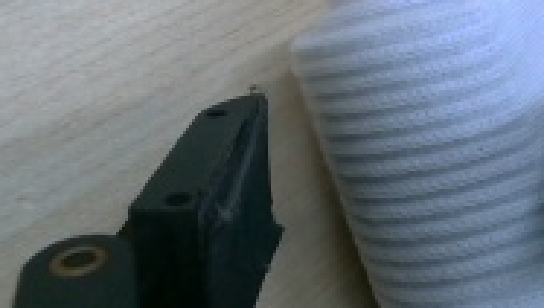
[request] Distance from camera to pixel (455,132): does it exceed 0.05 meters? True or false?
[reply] true
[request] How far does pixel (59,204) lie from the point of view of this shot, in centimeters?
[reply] approx. 10.2 centimeters
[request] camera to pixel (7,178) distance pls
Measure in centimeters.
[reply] approx. 10.0 centimeters
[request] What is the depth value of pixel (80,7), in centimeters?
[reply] approx. 10.9 centimeters
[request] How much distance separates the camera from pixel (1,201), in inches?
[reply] approx. 3.9 inches
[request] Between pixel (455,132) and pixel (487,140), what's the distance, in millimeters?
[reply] approx. 5 millimeters
